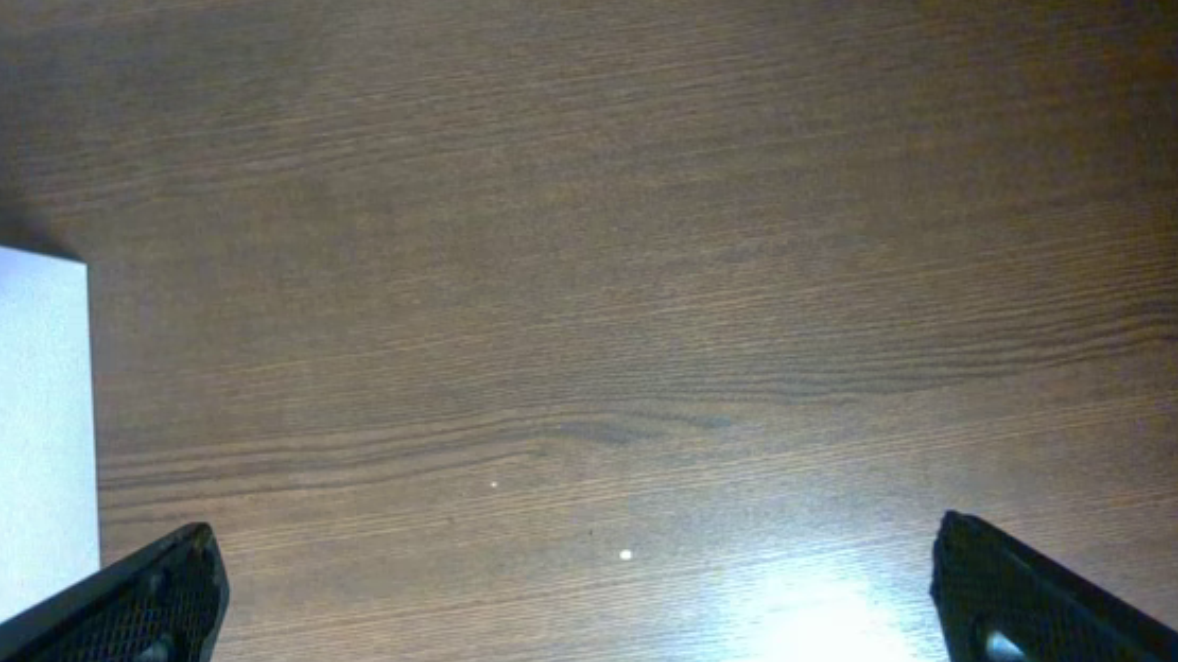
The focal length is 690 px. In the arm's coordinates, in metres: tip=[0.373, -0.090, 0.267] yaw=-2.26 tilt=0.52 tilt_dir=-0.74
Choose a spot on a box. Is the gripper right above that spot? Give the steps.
Box: pixel (15, 376)
Spot straight below the gripper: (539, 421)
Offset right in the image ≈ -0.237 m
Offset up in the image ≈ 0.021 m
Image right, in the arm's axes = (cos(yaw), sin(yaw)) = (cos(-2.26), sin(-2.26)) = (-0.636, -0.772)
Image up, in the arm's axes = (-sin(yaw), cos(yaw)) = (0.772, -0.636)
Move = offset right · image right + offset up · image up = -0.237 · (-0.636, -0.772) + 0.021 · (0.772, -0.636) = (0.167, 0.170) m
Goal = tip + move = (0.373, -0.090) + (0.167, 0.170) = (0.540, 0.080) m
Distance to move = √(0.167² + 0.170²) = 0.238 m
Lined up (within 0.02 m)? 0.238 ≥ 0.02, so no
